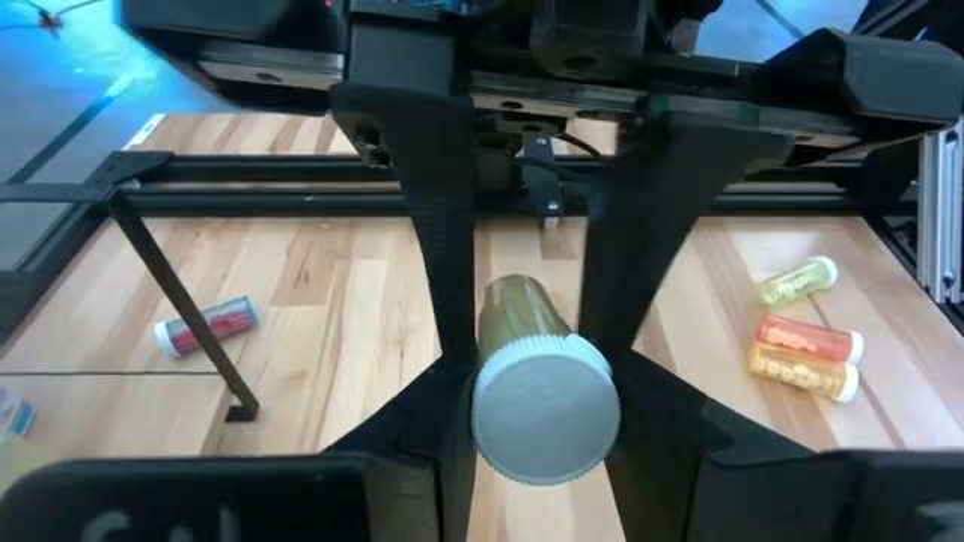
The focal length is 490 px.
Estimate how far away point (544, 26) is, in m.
0.093
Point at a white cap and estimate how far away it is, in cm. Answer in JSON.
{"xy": [547, 399], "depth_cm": 8.2}
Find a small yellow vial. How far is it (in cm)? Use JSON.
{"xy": [811, 277], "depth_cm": 39.4}
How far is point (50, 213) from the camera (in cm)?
43.4
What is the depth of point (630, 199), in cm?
11.9
